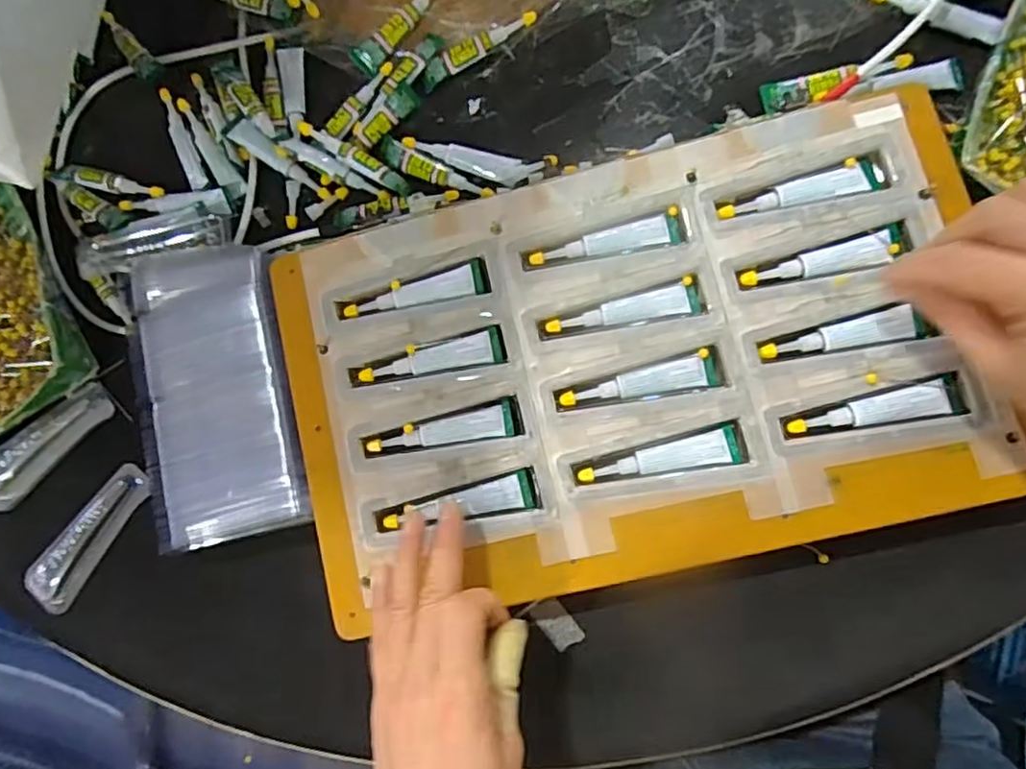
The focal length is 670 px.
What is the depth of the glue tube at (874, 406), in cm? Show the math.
Opposite edges: (781, 420), (962, 394)
Actual size ≈ 9.6 cm
Size in the image = sqrt((962 - 781)^2 + (420 - 394)^2) = 183 px
Depth = focal length * actual size / size in the image = 670 * 9.6 / 183 = 35.1 cm
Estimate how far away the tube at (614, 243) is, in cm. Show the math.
Opposite edges: (523, 259), (682, 226)
Actual size ≈ 9.3 cm
Size in the image = sqrt((682 - 523)^2 + (259 - 226)^2) = 162 px
Depth = focal length * actual size / size in the image = 670 * 9.3 / 162 = 38.5 cm
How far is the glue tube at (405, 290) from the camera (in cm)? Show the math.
Opposite edges: (336, 304), (487, 274)
Actual size ≈ 9.1 cm
Size in the image = sqrt((487 - 336)^2 + (304 - 274)^2) = 154 px
Depth = focal length * actual size / size in the image = 670 * 9.1 / 154 = 39.6 cm
